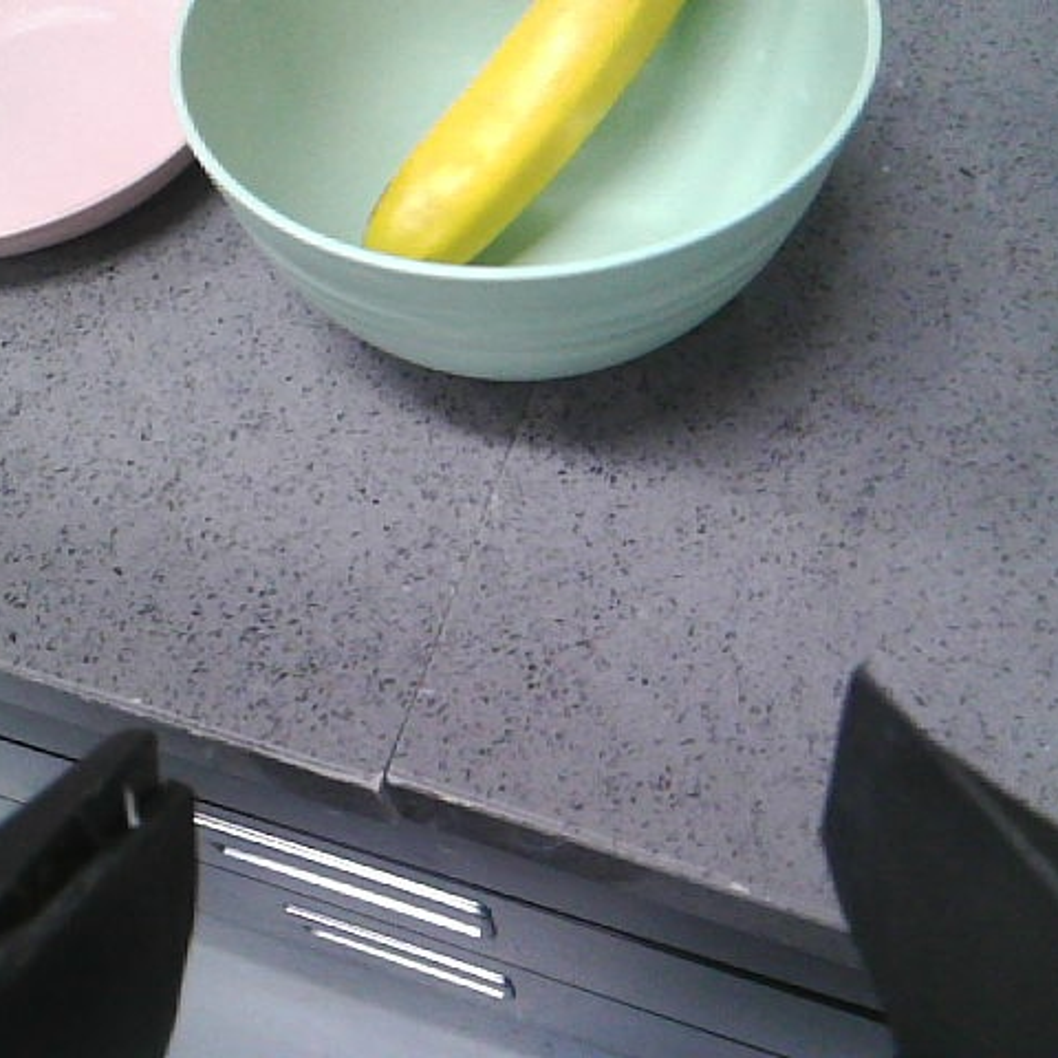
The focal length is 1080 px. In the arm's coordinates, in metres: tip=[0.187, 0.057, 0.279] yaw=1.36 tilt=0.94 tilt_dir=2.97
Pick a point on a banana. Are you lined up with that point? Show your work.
Banana: pixel (519, 113)
Where the gripper would land, going straight down: (557, 1030)
Error right in the picture: about 0.003 m
Error up in the picture: about 0.249 m
Picture right, in the arm's axes = (cos(yaw), sin(yaw)) = (cos(1.36), sin(1.36)) = (0.209, 0.978)
Picture up, in the arm's axes = (-sin(yaw), cos(yaw)) = (-0.978, 0.209)
Move = error right * picture right + error up * picture up = 0.003 * (0.209, 0.978) + 0.249 * (-0.978, 0.209) = (-0.243, 0.055) m
Target = tip + move = (0.187, 0.057) + (-0.243, 0.055) = (-0.056, 0.112) m
Distance to move = sqrt((-0.243)^2 + 0.055^2) = 0.249 m
Lined up (within 0.02 m)? 0.249 >= 0.02, so no
